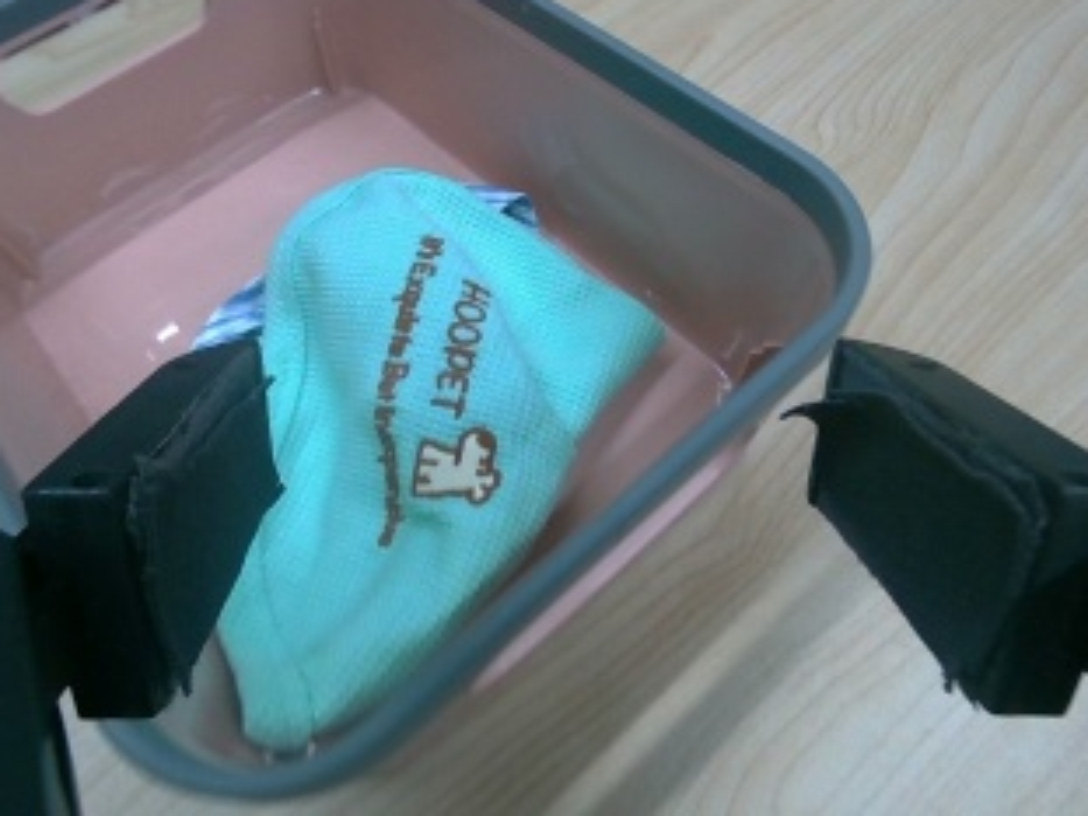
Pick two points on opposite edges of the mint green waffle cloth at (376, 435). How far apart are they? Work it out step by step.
True span ≈ 15.6 cm
Opposite edges: (231, 664), (513, 221)
Span in pixels = √((513 − 231)² + (664 − 221)²) = 525 px
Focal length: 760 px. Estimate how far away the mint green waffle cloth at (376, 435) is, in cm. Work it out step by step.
Distance from the camera = focal length × true span / span in pixels = 760 × 15.6 / 525 = 22.6 cm
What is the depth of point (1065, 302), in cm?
26.0
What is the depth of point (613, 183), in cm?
25.4
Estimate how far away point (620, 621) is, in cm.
22.1
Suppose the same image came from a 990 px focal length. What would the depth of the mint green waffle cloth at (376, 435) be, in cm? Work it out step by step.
Distance from the camera = focal length × true span / span in pixels = 990 × 15.6 / 525 = 29.4 cm
